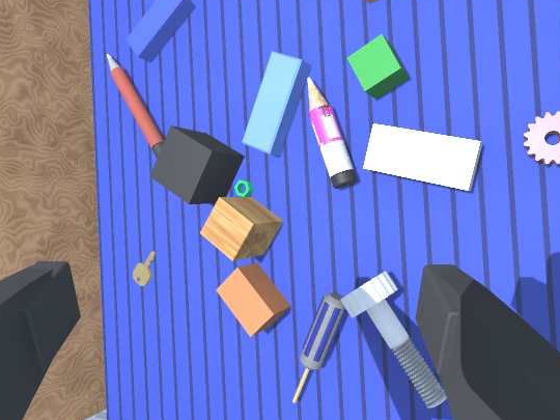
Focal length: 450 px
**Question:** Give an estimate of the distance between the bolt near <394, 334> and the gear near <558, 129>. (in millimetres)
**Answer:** They're about 164 millimetres apart.

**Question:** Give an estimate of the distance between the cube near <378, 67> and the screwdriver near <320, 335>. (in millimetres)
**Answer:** They're about 196 millimetres apart.

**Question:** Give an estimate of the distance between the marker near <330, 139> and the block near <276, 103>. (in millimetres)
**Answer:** They're about 54 millimetres apart.

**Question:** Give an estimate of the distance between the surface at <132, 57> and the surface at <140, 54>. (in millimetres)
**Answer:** They're about 33 millimetres apart.

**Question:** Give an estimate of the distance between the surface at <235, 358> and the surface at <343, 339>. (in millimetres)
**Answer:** They're about 103 millimetres apart.

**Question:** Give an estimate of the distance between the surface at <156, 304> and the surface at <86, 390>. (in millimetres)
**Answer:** They're about 468 millimetres apart.

